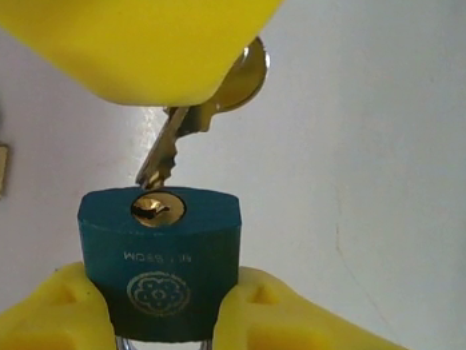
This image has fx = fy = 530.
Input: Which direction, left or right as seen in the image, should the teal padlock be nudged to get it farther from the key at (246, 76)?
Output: Left.
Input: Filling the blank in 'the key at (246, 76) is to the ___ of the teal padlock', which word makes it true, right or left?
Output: Right.
